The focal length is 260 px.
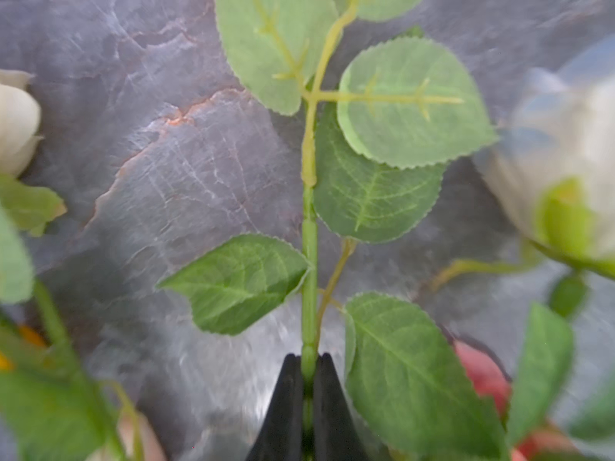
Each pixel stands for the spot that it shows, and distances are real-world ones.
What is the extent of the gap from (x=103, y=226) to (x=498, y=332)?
19.3 cm

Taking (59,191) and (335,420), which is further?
(59,191)

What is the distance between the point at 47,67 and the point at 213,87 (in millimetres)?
85

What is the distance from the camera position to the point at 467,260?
0.381 feet

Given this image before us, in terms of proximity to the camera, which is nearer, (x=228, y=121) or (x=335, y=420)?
(x=335, y=420)

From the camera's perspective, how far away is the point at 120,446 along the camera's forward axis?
4.13 inches

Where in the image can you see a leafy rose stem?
[309,223]

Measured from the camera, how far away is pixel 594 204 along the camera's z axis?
66 millimetres

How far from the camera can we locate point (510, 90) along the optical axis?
10.9 cm

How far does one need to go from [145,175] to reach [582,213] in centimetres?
16.1

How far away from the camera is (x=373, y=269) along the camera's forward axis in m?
0.12

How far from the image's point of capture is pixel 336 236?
0.12 meters

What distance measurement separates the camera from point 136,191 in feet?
0.41

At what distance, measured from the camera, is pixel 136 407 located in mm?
133

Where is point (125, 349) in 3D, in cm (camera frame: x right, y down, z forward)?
(-9.2, 5.6, 13.1)

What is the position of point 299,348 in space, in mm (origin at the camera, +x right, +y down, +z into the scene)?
(-4, 52, 125)

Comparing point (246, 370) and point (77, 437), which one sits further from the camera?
point (246, 370)

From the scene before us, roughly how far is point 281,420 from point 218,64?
0.13 metres
